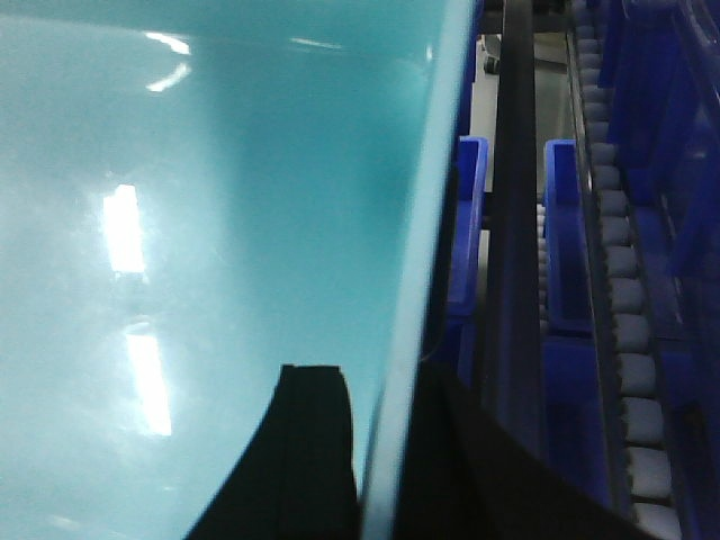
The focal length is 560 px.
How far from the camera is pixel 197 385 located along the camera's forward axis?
184 mm

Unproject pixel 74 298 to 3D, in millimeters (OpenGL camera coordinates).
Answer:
(-100, -17, -196)

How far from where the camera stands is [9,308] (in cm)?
19.7

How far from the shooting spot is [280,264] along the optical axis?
19.7cm

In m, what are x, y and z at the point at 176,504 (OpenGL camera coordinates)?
(-0.057, -0.079, -0.174)

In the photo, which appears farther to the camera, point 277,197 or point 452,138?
point 277,197

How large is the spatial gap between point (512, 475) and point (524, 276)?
1.178 ft

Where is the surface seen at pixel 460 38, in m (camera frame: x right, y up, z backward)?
(0.024, 0.050, -0.133)

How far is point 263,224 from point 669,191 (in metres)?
0.377

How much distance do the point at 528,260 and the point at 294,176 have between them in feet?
0.885

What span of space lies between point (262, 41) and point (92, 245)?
0.101m

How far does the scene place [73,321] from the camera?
0.638ft

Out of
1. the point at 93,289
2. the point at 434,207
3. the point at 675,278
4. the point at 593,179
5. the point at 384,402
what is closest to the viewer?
the point at 384,402

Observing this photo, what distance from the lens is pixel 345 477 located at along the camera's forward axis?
7.8 cm

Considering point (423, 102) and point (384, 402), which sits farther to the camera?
point (423, 102)

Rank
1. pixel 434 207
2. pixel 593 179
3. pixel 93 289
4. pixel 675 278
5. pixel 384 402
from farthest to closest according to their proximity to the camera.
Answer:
pixel 593 179, pixel 675 278, pixel 93 289, pixel 434 207, pixel 384 402

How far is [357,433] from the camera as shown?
0.160 meters

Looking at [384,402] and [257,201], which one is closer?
[384,402]

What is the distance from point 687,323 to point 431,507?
38.5cm

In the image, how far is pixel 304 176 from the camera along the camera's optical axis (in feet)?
0.679

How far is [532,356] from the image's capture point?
0.373 meters

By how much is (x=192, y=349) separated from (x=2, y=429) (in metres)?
0.068

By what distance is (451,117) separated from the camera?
125 millimetres
